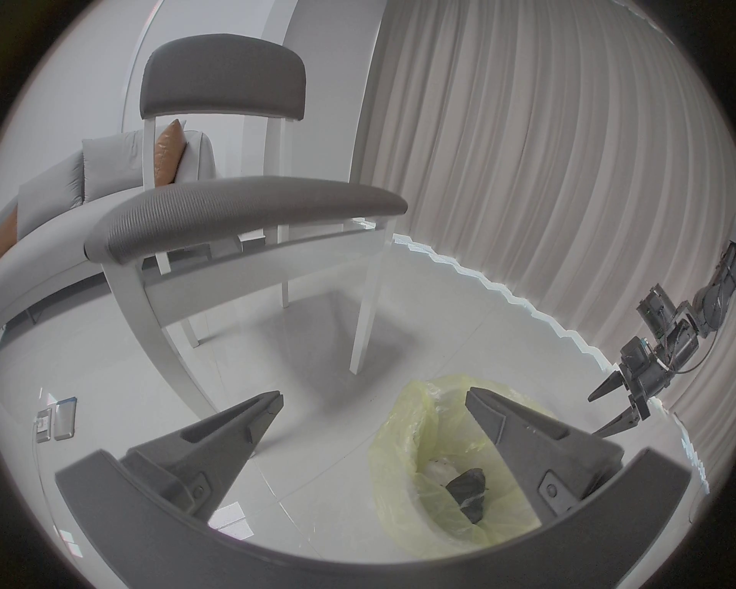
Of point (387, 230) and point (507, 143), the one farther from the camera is point (507, 143).
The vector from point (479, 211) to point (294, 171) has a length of 153 cm.
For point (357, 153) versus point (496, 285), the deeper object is point (357, 153).
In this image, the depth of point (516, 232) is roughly 102 cm.
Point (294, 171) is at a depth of 151 cm.
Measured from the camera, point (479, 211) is 115 cm away.
